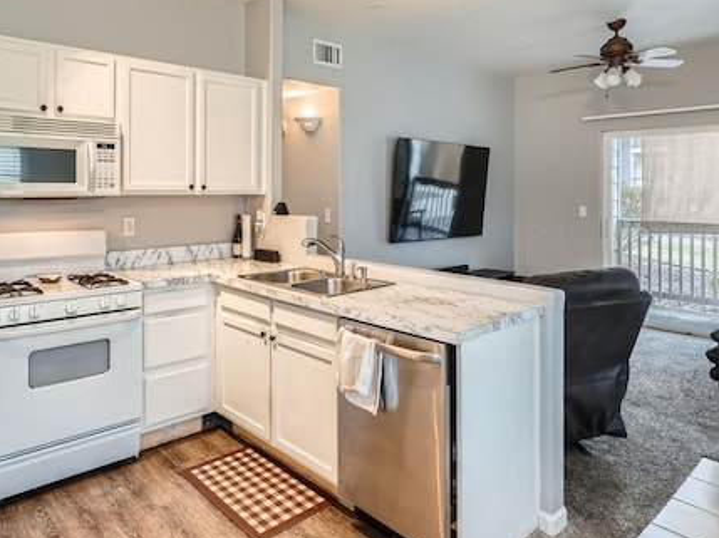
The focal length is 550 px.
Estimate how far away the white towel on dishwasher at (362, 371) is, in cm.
222.9
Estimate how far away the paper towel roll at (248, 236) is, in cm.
404.7
